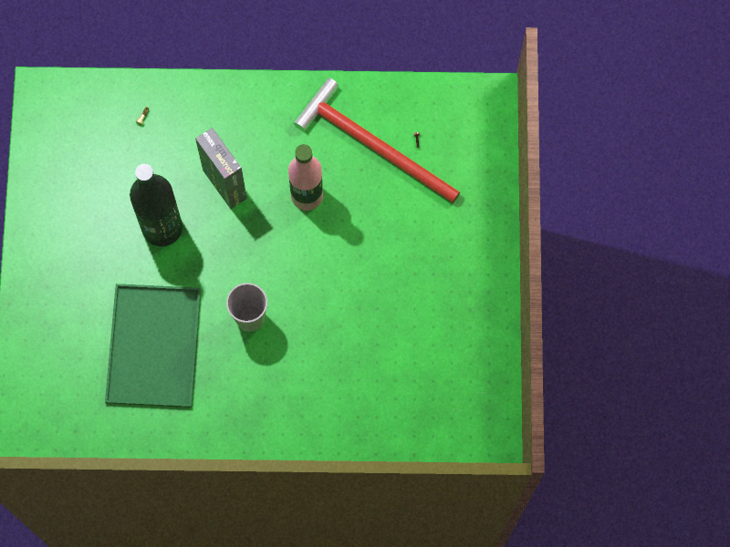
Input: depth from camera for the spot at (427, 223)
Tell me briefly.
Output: Roughly 3.42 metres.
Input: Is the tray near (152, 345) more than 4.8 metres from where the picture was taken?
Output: nope
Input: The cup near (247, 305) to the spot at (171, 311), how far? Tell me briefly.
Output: About 0.14 metres.
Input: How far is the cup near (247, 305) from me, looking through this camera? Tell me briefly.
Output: Looks like 3.36 metres.
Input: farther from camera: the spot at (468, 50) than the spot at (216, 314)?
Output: yep
